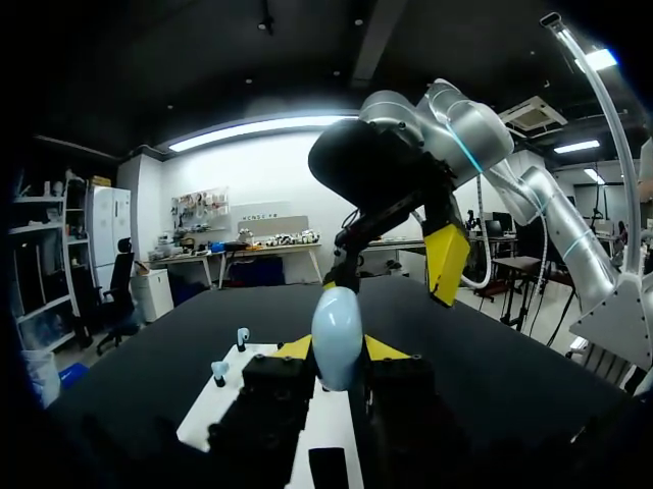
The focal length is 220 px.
How far away from the viewer does the surface at 448,361 sit?
A: 22.3 centimeters
B: 11.7 centimeters
A
Please compute the straight-line distance between the surface at 358,225 and the surface at 311,137.
A: 329.5 centimeters
B: 693.2 centimeters
A
The surface at 311,137 — depth?
A: 144.6 centimeters
B: 589.3 centimeters
C: 291.9 centimeters
C
The surface at 358,225 — depth?
A: 20.4 centimeters
B: 33.2 centimeters
A
